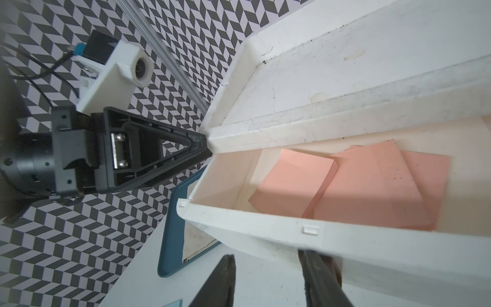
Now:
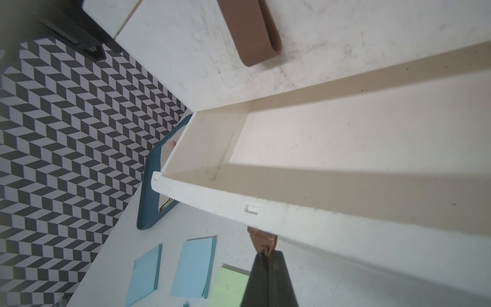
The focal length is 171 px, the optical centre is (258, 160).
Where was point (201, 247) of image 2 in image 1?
out of view
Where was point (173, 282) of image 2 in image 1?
out of view
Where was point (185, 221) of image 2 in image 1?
hidden
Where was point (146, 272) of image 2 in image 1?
out of view
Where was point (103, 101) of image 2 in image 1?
hidden
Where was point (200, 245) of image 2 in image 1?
out of view
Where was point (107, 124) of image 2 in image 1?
hidden
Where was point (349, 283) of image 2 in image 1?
out of view
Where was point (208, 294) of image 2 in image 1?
out of view
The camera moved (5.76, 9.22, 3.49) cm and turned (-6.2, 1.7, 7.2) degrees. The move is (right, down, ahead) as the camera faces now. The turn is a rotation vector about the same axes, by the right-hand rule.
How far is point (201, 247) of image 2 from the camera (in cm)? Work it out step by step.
In image 1: out of view, so can't triangulate
Depth ≈ 28.1 cm
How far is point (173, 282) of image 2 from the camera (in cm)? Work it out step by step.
In image 1: out of view, so can't triangulate
Depth ≈ 28.2 cm
